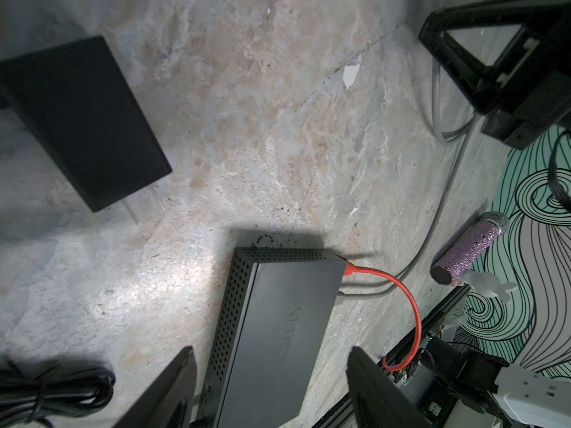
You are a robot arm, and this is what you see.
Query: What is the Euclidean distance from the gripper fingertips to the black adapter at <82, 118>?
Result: Approximately 10.6 cm.
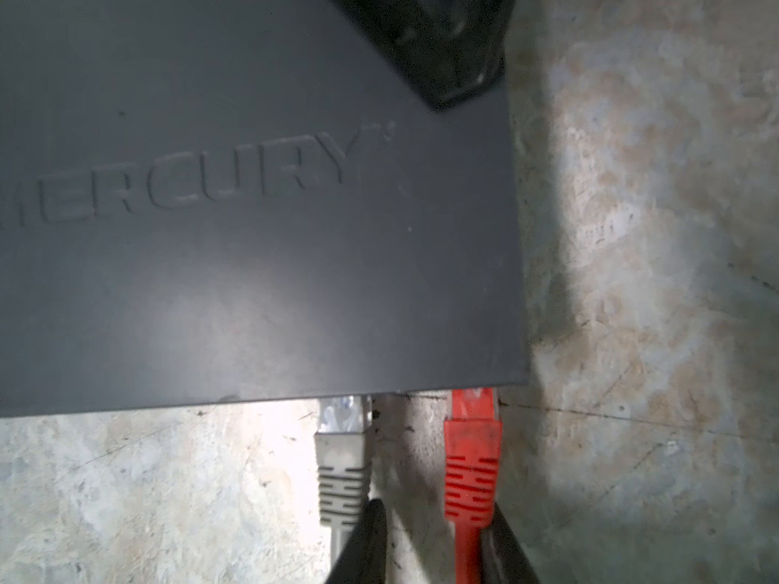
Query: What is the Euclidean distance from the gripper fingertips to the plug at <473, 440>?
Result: Approximately 2.7 cm.
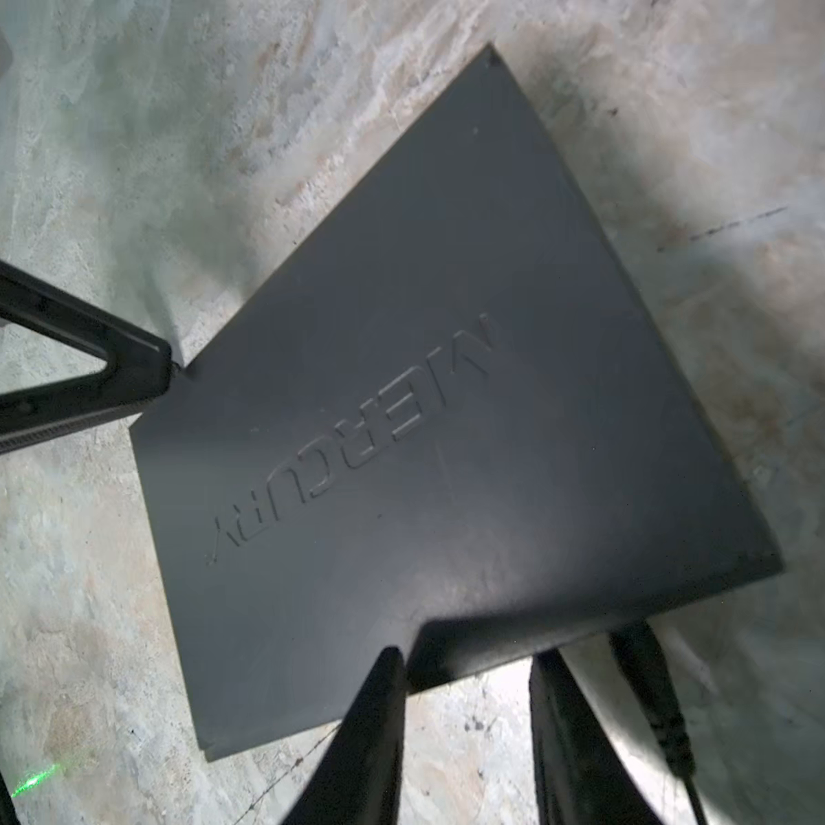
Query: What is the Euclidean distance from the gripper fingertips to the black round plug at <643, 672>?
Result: Approximately 3.8 cm.
